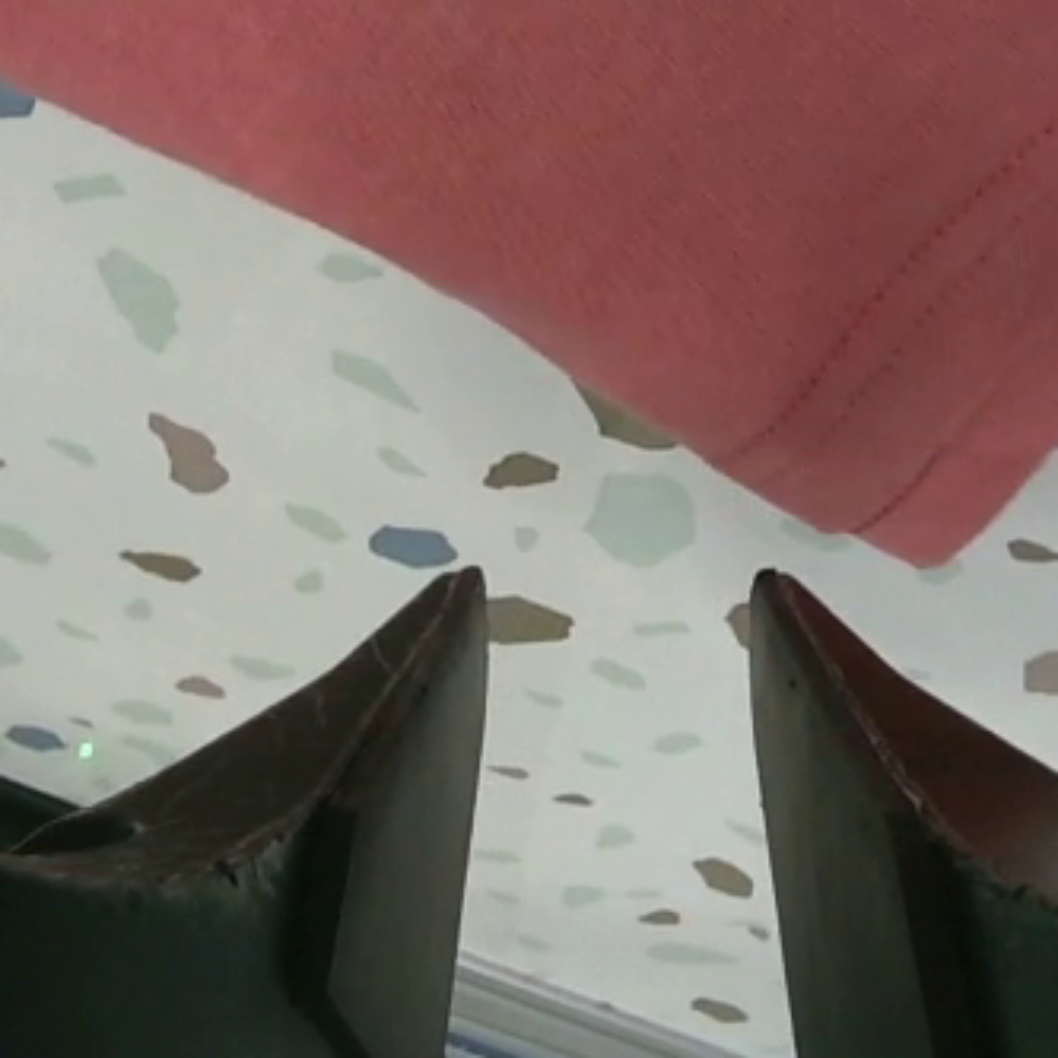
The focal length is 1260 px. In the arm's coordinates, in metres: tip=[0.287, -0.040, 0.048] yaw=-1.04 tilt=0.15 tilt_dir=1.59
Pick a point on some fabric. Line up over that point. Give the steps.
Fabric: at (837, 46)
Going straight down, the gripper lands at: (652, 378)
Error right in the picture ≈ 0.020 m
Error up in the picture ≈ 0.051 m
Picture right, in the arm's axes = (cos(yaw), sin(yaw)) = (cos(-1.04), sin(-1.04)) = (0.506, -0.862)
Picture up, in the arm's axes = (-sin(yaw), cos(yaw)) = (0.862, 0.506)
Move = error right · picture right + error up · picture up = 0.020 · (0.506, -0.862) + 0.051 · (0.862, 0.506) = (0.054, 0.009) m
New position = tip + move = (0.287, -0.040) + (0.054, 0.009) = (0.341, -0.031) m
Length of the move = √(0.054² + 0.009²) = 0.055 m
Already lined up (within 0.02 m)? 0.055 ≥ 0.02, so no
